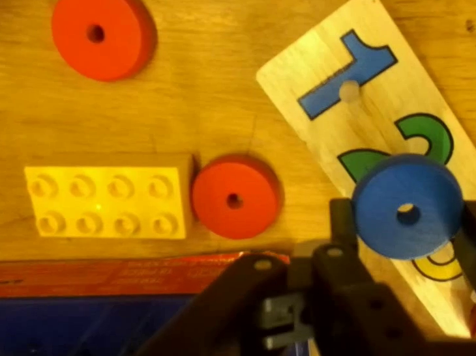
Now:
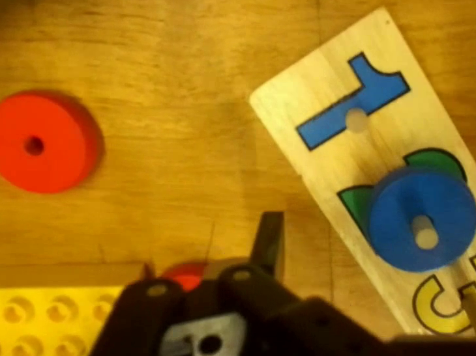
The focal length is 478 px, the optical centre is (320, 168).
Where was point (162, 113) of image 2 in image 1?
[210, 7]
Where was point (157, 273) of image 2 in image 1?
[203, 164]
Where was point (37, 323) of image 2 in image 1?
[98, 198]
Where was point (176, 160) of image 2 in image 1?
[222, 54]
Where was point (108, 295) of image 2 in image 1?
[161, 175]
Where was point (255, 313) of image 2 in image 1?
on the gripper
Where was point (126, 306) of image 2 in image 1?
on the gripper
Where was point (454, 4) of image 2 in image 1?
out of view
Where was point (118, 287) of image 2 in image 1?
[170, 168]
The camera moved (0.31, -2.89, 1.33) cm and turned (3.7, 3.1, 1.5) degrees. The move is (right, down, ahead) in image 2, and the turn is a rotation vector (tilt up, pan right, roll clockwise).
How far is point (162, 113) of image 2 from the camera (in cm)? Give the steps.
Match in image 1: (210, 7)
Lens distortion: small
With the camera's turn undone = (210, 7) rotated by (-3.7, -3.1, -1.5) degrees = (181, 42)
Parallax in y = 42 - 113 = -71 px
Pixels from centre = 42 - 168 = -126 px
Depth = (focal length * move down - pixels from centre * move ahead) / parallax = (478 * (-2.89) - (-126) * 1.33) / (-71) = (-1381.42 - (-167.58)) / (-71) = -1213.84 / (-71) = 17.1 cm
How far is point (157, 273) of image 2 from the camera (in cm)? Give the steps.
Match in image 1: (203, 164)
Lens distortion: small
With the camera's turn undone = (203, 164) rotated by (-3.7, -3.1, -1.5) degrees = (175, 199)
Parallax in y = 199 - 273 = -74 px
Pixels from centre = 199 - 168 = 31 px
Depth = (focal length * move down - pixels from centre * move ahead) / parallax = (478 * (-2.89) - 31 * 1.33) / (-74) = (-1381.42 - 41.23) / (-74) = -1422.65 / (-74) = 19.2 cm
